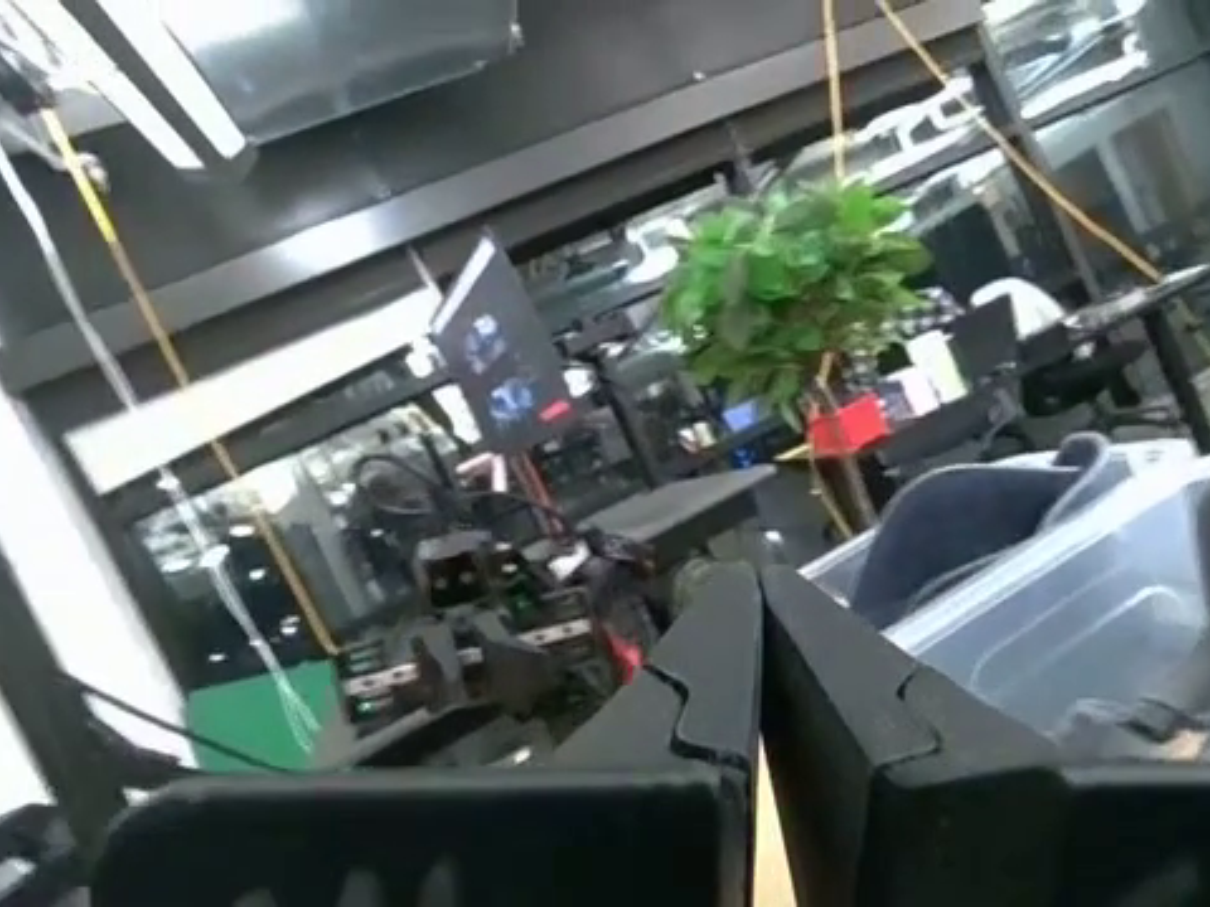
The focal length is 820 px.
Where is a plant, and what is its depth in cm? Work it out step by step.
Pixel: (800, 265)
Edges: (690, 370), (894, 197)
Size in pixels = sqrt((894 - 690)^2 + (370 - 197)^2) = 267 px
Physical size: about 22.0 cm
Distance = focal length * physical size / size in pixels = 820 * 22.0 / 267 = 67.6 cm
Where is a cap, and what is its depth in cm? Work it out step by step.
Pixel: (956, 517)
Edges: (857, 582), (1033, 469)
Size in pixels = sqrt((1033 - 857)^2 + (582 - 469)^2) = 209 px
Physical size: about 11.5 cm
Distance = focal length * physical size / size in pixels = 820 * 11.5 / 209 = 45.1 cm
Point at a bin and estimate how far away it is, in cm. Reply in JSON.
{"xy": [1130, 580], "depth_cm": 41.8}
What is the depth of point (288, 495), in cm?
387.9
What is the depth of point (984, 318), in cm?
342.0
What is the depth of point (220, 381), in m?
3.713
